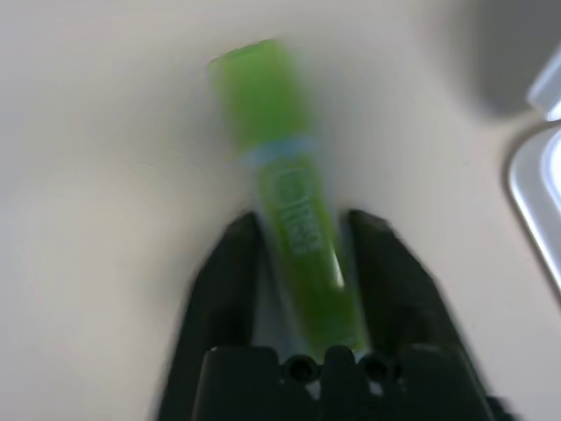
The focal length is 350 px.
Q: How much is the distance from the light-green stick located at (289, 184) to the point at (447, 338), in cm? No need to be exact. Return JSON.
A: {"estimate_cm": 6}
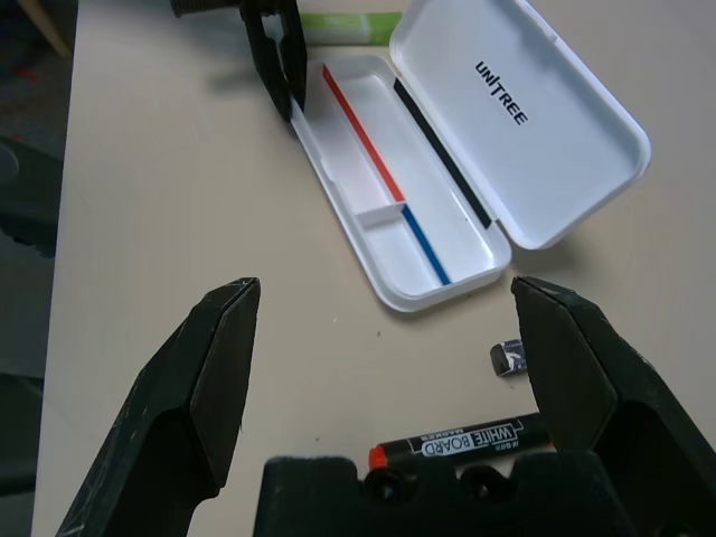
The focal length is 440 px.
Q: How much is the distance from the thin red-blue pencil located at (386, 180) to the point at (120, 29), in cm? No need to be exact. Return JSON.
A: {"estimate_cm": 24}
